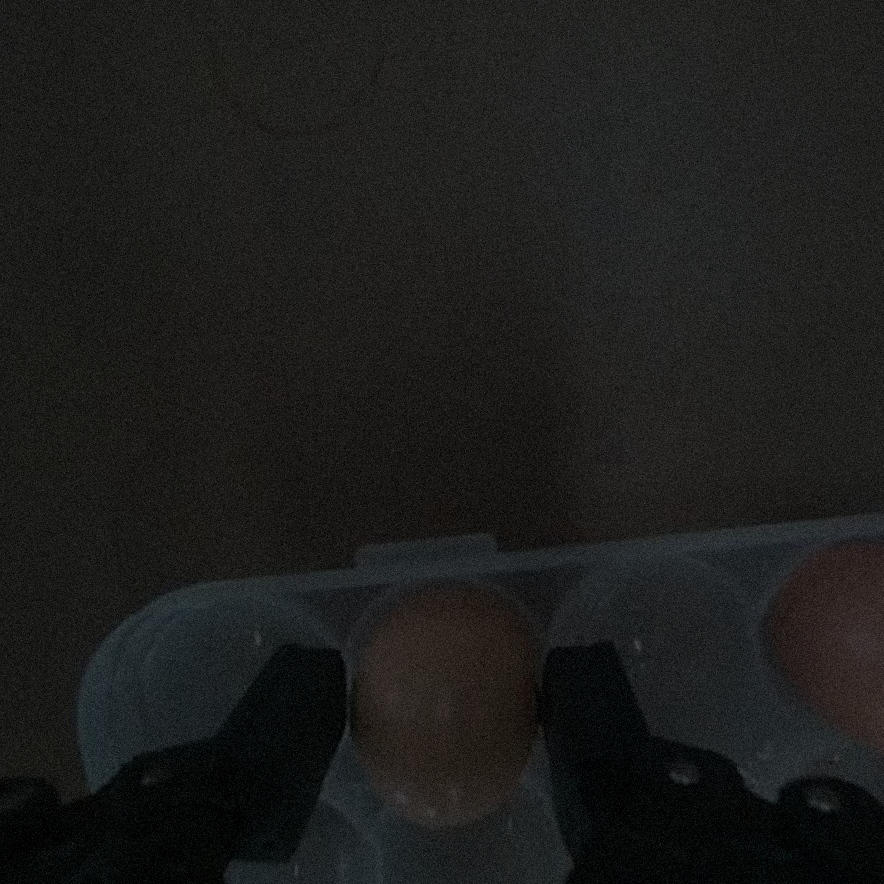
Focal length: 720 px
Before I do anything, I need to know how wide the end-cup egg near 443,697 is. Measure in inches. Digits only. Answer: 1.4
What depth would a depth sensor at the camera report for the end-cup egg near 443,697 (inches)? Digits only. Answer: 5.0
